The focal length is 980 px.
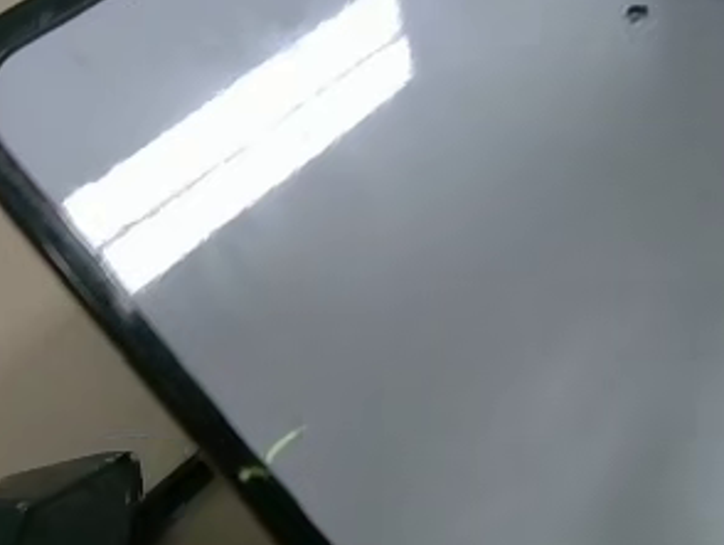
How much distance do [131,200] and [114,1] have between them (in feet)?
0.078

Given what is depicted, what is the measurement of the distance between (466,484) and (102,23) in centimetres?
6.8

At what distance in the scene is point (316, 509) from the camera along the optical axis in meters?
0.109

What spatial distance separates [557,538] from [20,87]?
0.082 metres

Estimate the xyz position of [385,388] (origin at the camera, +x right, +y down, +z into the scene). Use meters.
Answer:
(0.003, 0.014, 0.116)

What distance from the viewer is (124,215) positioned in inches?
4.33

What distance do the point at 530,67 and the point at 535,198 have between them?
0.018 meters

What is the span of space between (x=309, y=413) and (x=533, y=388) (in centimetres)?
3.0

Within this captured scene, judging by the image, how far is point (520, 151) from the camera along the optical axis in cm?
13.1

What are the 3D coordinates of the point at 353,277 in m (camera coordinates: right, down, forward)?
(-0.001, 0.001, 0.119)

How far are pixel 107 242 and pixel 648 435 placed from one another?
73 mm

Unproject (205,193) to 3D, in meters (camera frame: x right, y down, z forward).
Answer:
(-0.018, -0.009, 0.115)

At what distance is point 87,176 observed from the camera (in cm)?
10.9

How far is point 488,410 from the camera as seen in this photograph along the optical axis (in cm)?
12.0

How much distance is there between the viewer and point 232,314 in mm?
112

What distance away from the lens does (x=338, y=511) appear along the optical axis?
0.110 meters

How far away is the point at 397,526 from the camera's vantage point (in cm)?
11.2

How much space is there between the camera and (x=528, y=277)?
0.417 feet
